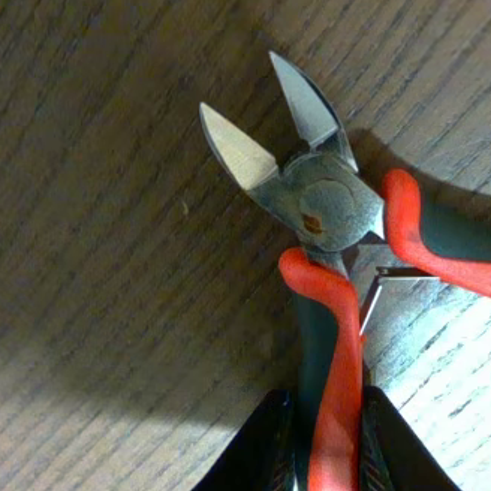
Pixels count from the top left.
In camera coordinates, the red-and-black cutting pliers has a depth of 3.4 inches.
